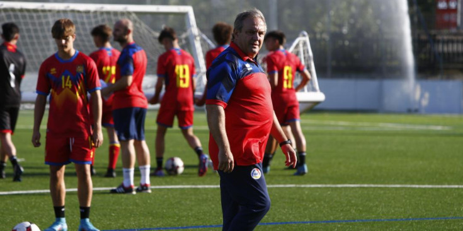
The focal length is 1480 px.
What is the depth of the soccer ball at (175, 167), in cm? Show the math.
Opposite edges: (164, 166), (184, 166)
Physical size ≈ 27.8 cm
Size in pixels = 184 - 164 = 20 px
Depth = focal length × physical size / size in pixels = 1480 × 27.8 / 20 = 2057.2 cm
